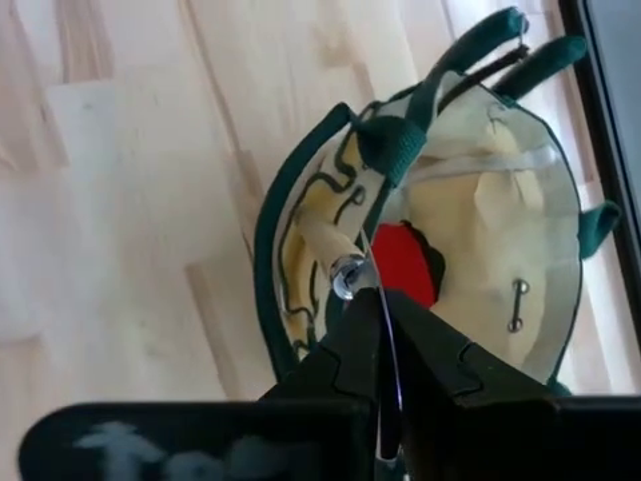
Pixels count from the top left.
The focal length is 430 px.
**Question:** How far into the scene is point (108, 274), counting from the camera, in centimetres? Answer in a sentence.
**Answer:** That's 27.9 cm.

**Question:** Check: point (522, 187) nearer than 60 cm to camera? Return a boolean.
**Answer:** true

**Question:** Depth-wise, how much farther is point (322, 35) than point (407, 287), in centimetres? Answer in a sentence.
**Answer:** It's 5.3 cm farther away.

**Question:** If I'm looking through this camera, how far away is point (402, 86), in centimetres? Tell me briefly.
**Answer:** 35.1 cm.

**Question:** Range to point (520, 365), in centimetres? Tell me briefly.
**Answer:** Roughly 23.3 cm.

